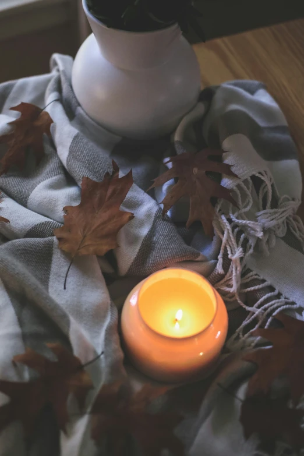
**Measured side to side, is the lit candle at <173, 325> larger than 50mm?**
yes

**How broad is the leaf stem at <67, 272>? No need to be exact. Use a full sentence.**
From the image, the width of the leaf stem at <67, 272> is estimated at 2mm.

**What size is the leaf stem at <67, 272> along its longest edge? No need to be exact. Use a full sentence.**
The longest measurement of the leaf stem at <67, 272> is around 32mm.

